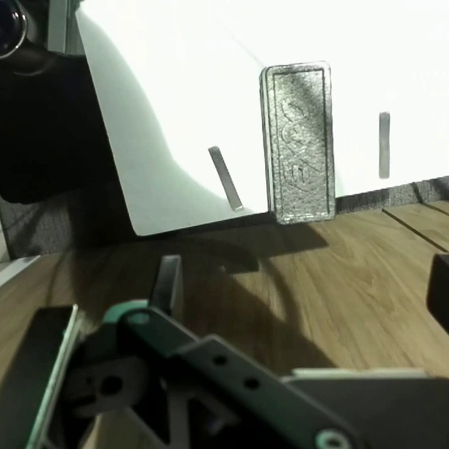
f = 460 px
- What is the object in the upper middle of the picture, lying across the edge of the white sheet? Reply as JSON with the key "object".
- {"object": "silvery-grey rectangular block with raised markings"}
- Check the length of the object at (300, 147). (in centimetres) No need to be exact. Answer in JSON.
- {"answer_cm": 12}
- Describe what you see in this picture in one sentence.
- A silvery-grey rectangular block with raised markings lies at the edge of a white sheet between two thin grey strips, above a wood-grain surface, with dark and green gripper parts in the foreground.
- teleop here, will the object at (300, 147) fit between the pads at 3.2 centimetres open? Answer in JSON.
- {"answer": false}
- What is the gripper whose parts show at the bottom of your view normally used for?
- It is used for grasping and holding objects.
